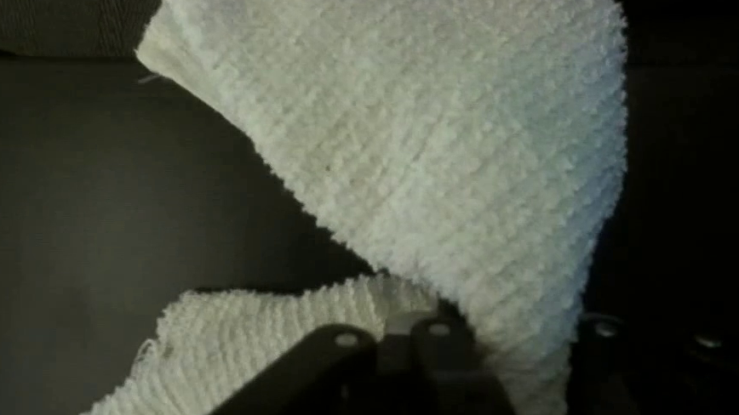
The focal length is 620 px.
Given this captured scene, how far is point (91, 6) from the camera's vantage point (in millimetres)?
1043

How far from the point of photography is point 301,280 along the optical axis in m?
0.20

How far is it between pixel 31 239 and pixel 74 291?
24mm

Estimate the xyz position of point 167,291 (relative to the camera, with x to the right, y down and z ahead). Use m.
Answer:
(-0.068, 0.028, 0.211)

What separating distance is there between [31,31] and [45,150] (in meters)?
1.01

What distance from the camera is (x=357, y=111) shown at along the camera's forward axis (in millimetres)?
140

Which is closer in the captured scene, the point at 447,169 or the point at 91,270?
the point at 447,169

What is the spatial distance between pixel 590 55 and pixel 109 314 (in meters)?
0.17

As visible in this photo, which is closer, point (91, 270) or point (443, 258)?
point (443, 258)

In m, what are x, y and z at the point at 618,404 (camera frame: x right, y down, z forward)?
(0.041, 0.032, 0.101)

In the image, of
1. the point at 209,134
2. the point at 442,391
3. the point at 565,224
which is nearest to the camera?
the point at 442,391

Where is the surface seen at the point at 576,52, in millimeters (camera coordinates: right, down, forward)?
(46, -34, 138)

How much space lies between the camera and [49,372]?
0.23 m

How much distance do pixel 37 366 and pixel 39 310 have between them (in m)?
0.02

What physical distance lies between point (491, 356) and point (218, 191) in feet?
0.37

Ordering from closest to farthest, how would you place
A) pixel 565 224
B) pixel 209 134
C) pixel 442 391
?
pixel 442 391, pixel 565 224, pixel 209 134

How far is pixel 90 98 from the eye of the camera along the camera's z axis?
8.35 inches

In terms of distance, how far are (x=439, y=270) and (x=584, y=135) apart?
43mm

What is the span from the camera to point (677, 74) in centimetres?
17.6

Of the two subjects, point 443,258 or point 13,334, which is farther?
point 13,334

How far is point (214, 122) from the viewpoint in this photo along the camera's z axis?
8.01 inches

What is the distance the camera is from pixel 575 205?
0.13 meters

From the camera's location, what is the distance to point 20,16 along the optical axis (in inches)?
42.11
